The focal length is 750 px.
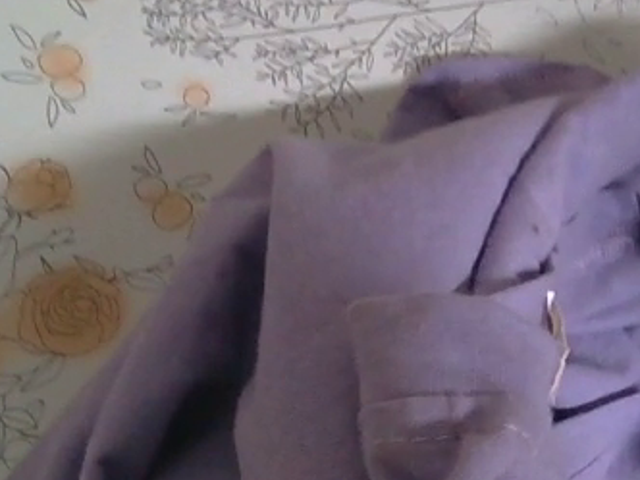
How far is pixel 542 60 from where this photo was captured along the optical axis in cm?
27.5

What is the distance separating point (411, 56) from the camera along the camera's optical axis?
286 mm

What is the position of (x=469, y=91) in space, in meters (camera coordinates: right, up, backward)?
(0.054, 0.053, -0.267)

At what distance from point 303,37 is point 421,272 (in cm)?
15.3

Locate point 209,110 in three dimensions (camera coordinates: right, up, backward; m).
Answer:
(-0.036, 0.043, -0.259)

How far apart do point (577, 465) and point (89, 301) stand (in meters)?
0.149

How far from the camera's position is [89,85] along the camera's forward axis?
253 millimetres

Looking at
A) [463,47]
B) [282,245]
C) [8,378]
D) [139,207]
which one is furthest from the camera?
[463,47]

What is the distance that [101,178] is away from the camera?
24.2 cm

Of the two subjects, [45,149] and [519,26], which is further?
[519,26]

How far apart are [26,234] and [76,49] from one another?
0.066 metres

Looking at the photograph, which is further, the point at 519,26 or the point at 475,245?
the point at 519,26

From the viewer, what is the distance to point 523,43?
0.988 feet

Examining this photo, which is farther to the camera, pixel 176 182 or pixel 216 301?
pixel 176 182

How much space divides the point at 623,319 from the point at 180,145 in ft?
0.499

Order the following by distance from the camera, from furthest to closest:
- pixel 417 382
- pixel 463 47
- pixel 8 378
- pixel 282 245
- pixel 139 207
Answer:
pixel 463 47 → pixel 139 207 → pixel 8 378 → pixel 282 245 → pixel 417 382

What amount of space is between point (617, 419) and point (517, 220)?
0.079 meters

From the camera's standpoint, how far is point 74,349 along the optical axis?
0.222 m

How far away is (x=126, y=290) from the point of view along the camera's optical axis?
23.1cm

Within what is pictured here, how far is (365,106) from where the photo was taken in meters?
0.273

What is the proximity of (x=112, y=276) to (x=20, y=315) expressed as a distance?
2.7cm

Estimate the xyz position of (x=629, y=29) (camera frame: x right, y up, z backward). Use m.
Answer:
(0.135, 0.092, -0.317)

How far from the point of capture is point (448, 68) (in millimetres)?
275
